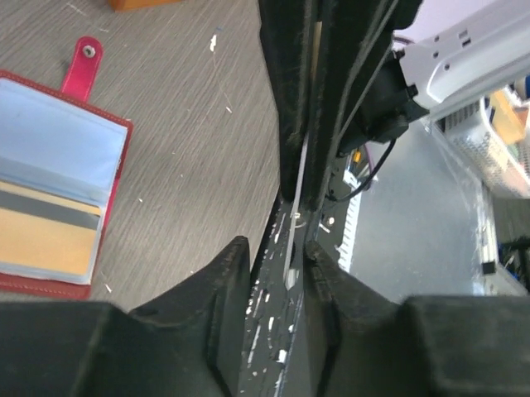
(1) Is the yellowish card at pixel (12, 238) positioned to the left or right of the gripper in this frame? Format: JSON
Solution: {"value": "left"}
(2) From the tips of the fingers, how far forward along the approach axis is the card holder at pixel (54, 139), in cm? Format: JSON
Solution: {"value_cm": 12.7}
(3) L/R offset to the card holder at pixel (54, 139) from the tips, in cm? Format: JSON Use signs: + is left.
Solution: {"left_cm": 16.9}
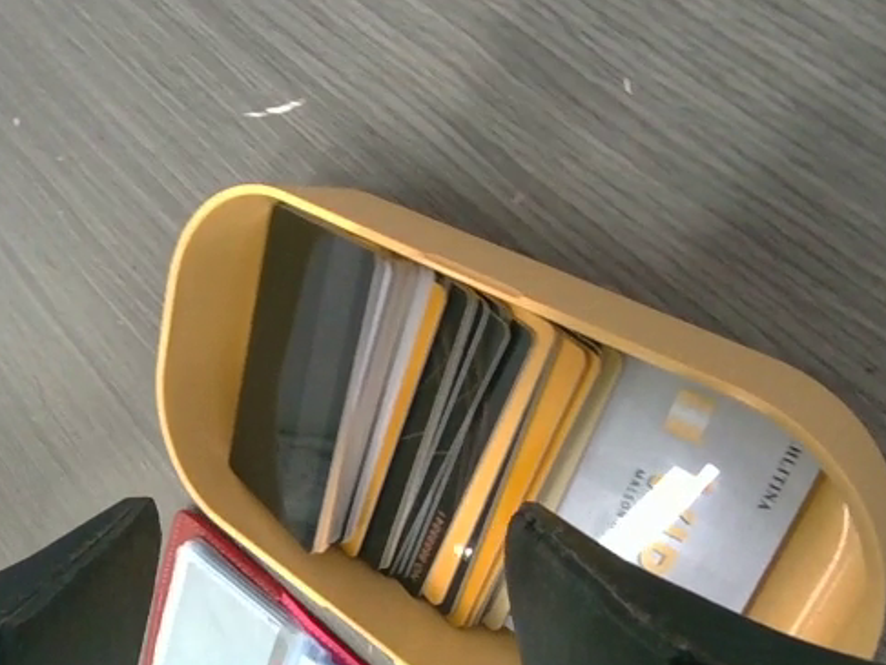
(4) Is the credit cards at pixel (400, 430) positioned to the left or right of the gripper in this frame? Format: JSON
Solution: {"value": "right"}
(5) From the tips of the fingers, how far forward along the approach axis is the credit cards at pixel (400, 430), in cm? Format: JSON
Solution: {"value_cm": 4.8}
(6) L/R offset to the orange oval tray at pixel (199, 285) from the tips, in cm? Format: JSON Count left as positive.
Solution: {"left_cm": 3.8}
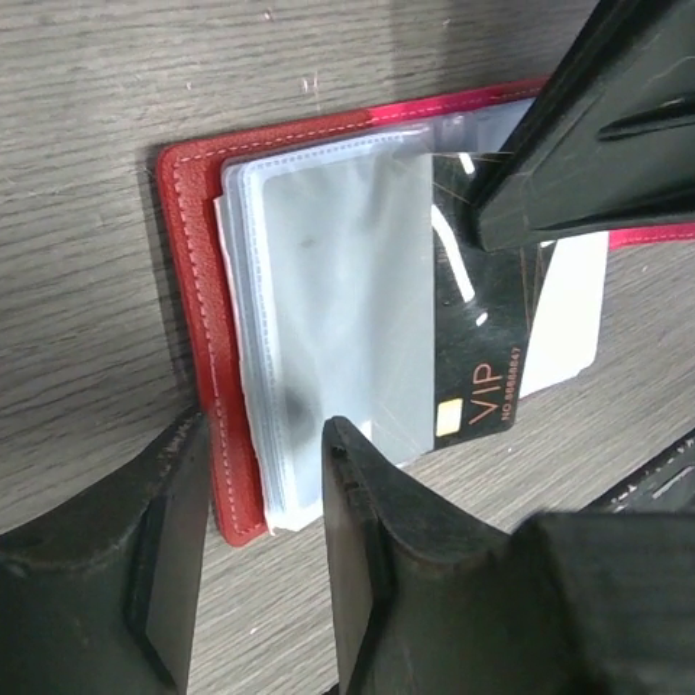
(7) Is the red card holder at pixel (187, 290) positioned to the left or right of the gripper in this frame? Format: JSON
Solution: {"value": "left"}
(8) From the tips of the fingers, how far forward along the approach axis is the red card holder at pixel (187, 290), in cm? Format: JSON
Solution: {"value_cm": 1.7}
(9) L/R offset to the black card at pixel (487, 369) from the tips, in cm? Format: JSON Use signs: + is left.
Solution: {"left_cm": -6.4}
